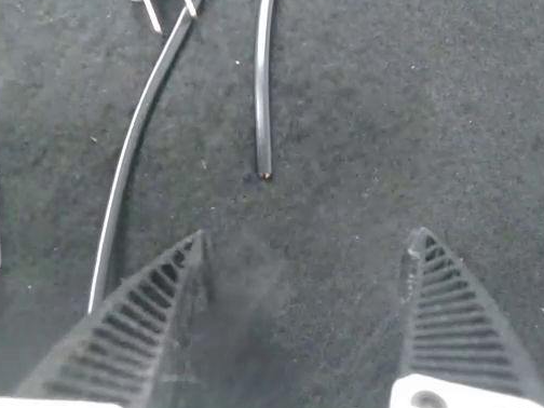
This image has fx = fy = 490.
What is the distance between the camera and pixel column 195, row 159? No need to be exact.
16 cm.

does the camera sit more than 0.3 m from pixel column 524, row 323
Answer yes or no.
No.

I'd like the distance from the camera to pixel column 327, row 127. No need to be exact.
17 cm.

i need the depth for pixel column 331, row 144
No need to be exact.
17 cm.

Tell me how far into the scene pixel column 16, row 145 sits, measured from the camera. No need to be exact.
15 cm.

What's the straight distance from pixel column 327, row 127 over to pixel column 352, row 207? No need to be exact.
3 cm.

